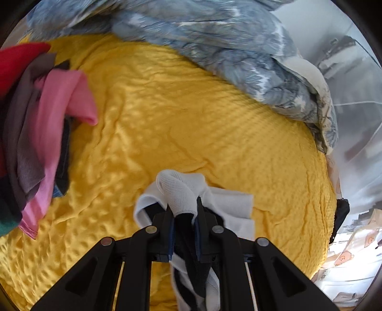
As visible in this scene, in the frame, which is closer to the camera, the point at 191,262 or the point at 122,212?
the point at 191,262

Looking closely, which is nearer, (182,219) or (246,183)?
(182,219)

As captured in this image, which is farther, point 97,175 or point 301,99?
point 301,99

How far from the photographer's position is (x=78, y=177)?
0.144 metres

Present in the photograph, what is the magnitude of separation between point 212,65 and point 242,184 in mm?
275

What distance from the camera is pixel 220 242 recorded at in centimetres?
6.9

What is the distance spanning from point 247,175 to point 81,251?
289mm

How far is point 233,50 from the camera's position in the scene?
0.258 meters

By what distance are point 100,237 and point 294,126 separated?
0.638 m

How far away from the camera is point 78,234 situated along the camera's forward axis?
125 millimetres

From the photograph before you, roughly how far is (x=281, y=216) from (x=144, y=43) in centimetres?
52.6

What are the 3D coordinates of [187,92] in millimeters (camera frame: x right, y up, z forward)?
(4, 140, 260)

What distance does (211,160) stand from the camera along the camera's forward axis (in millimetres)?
232

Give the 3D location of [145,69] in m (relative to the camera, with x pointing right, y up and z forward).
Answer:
(-0.080, 0.188, 0.239)

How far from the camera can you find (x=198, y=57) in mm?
281

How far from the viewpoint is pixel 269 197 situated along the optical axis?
266mm

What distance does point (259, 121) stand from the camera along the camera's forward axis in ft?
1.074

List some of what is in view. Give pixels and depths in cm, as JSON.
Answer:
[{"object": "yellow blanket", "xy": [182, 124], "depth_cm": 23.2}]
